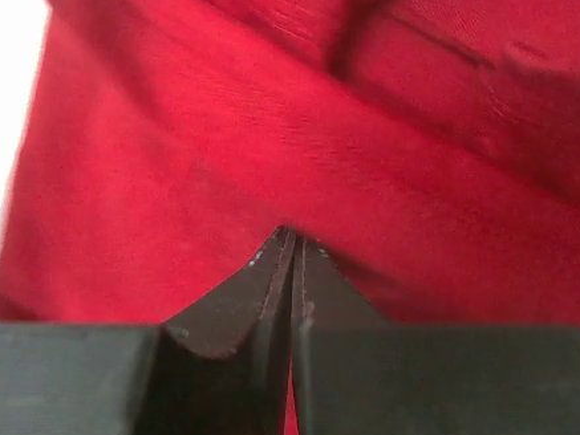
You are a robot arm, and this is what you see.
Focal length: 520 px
**Question:** Can you tell if pixel x=394, y=259 is more than 20 cm away from the camera? Answer yes or no.
**Answer:** no

**Question:** Is pixel x=445, y=316 in front of pixel x=574, y=110, as seen from the camera? Answer yes or no.
**Answer:** no

**Question:** Pixel x=512, y=104 — depth?
**Answer:** Looks like 12.3 cm.

**Question:** If I'm looking through this camera, how far away is pixel x=51, y=98?
**Answer:** About 19.2 cm.

**Question:** How much depth separates pixel x=543, y=81 from pixel x=161, y=28?
**Answer:** It's 4.4 cm farther away.

**Question:** dist pixel x=512, y=104 to pixel x=574, y=110?
**Answer:** About 1.4 cm.

